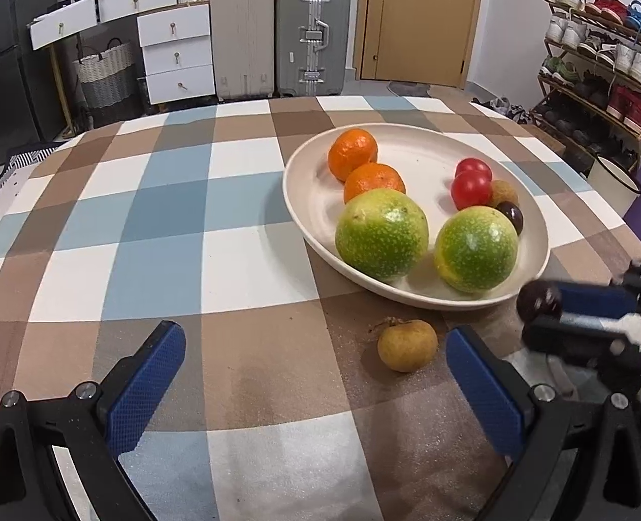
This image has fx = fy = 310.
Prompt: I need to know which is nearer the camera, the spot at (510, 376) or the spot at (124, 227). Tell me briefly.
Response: Going with the spot at (510, 376).

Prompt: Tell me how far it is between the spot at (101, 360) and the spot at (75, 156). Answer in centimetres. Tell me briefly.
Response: The distance is about 27.7 cm.

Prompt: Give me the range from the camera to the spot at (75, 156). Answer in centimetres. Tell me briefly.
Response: Around 26.6 cm.

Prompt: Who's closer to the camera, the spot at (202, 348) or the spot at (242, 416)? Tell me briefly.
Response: The spot at (242, 416) is the nearer one.

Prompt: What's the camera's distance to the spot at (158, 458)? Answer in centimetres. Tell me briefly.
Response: The depth is 10.5 cm.

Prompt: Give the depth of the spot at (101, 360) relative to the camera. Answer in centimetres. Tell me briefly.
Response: Around 13.1 cm.

